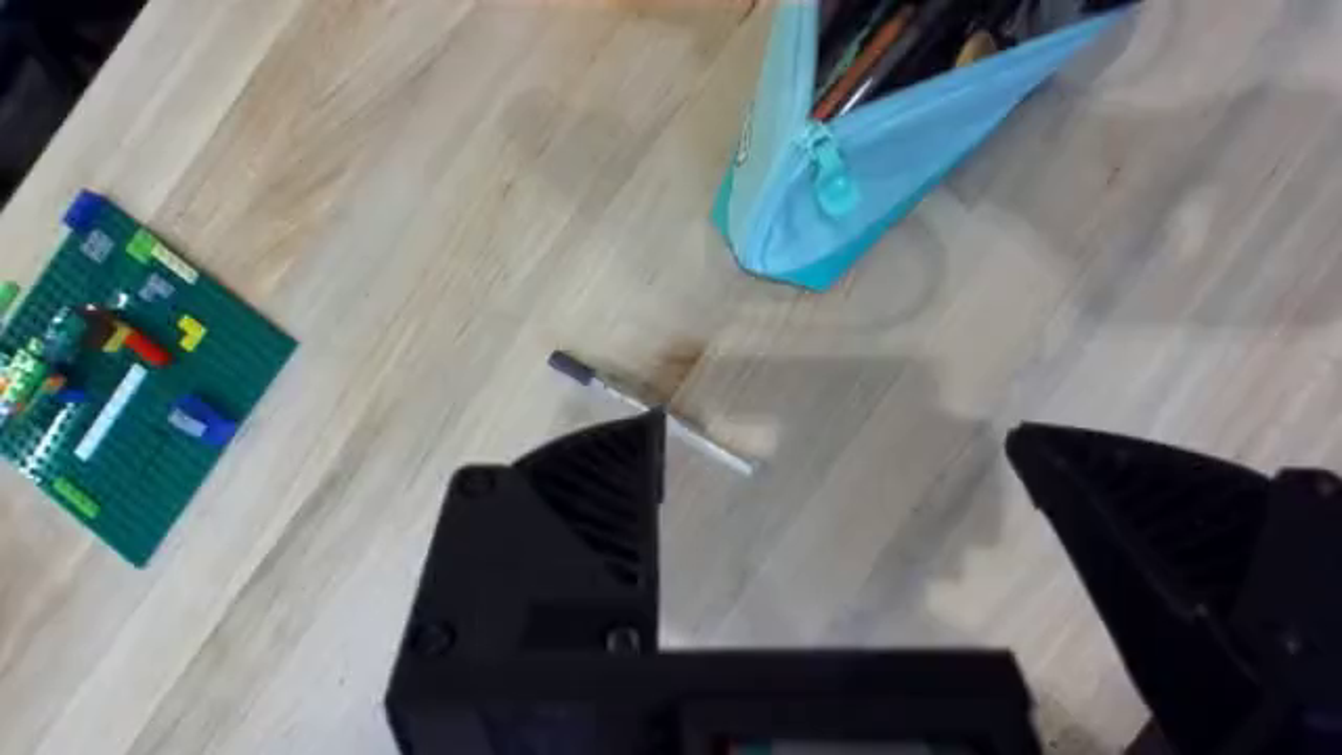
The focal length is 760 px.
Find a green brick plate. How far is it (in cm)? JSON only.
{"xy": [116, 378], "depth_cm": 44.6}
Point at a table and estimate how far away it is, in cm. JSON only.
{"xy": [420, 210], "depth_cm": 44.1}
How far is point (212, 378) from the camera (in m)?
0.443
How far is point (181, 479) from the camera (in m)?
0.441
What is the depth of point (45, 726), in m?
0.442
